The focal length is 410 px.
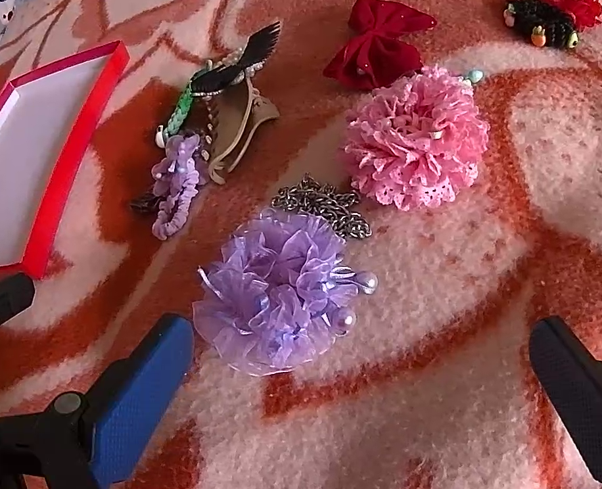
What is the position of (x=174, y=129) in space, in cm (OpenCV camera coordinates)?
(-11.5, -9.8, 33.9)

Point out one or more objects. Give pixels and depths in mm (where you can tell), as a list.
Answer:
- silver chain (326,202)
- red bow (380,42): 297 mm
- purple ruffle flower (278,291): 178 mm

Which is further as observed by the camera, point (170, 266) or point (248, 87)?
point (248, 87)

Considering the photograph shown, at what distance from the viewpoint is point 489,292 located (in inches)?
7.12

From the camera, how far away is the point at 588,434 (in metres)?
0.066

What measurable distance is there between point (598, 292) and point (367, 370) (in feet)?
0.380

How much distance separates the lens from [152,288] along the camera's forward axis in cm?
26.0

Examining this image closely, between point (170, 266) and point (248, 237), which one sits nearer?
point (248, 237)

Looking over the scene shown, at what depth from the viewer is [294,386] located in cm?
18.3

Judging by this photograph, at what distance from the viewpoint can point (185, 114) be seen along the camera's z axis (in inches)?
13.43

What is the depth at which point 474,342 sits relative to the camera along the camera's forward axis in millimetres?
168

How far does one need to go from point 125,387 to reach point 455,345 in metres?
0.142

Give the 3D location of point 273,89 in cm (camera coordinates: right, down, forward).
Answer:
(-2.7, -13.4, 33.5)

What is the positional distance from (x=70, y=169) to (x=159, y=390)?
1.002 feet

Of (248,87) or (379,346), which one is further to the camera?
(248,87)

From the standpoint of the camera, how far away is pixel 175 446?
6.98 inches

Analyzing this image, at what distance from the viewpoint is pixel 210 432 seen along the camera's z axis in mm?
178

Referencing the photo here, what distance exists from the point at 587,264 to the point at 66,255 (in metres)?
0.358
